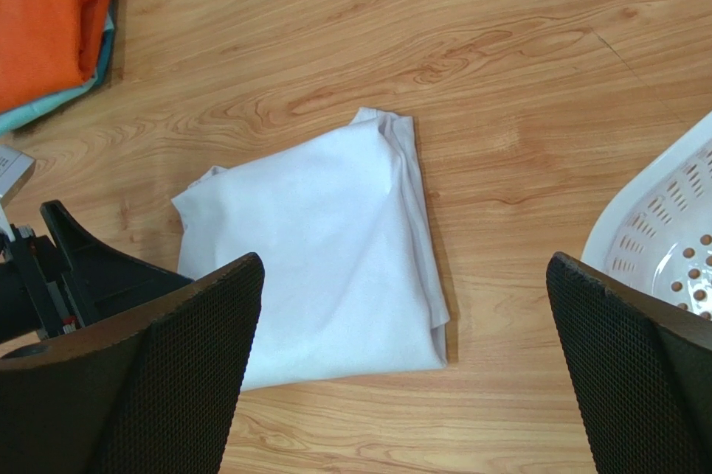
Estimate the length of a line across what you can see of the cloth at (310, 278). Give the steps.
Physical size: about 19.0 cm
Edge pixels: (286, 150), (329, 378)
Apparent size = sqrt((329 - 286)^2 + (378 - 150)^2) = 232 px
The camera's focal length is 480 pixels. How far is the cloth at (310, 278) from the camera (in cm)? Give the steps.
Distance from the camera = focal length * physical size / apparent size = 480 * 19.0 / 232 = 39.3 cm
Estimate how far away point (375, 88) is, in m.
0.400
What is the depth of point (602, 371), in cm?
11.0
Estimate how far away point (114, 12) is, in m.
0.594
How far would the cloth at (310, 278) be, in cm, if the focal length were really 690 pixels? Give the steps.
Distance from the camera = focal length * physical size / apparent size = 690 * 19.0 / 232 = 56.5 cm
